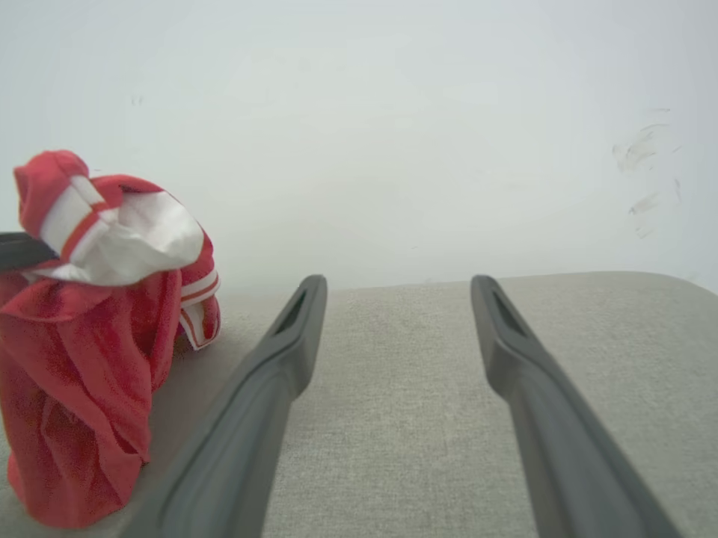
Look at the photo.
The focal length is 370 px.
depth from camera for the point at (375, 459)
22.7cm
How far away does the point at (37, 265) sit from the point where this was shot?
17.3cm
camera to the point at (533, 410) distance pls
6.6cm
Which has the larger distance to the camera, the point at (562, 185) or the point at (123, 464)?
the point at (562, 185)
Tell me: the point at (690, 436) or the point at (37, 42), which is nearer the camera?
the point at (690, 436)
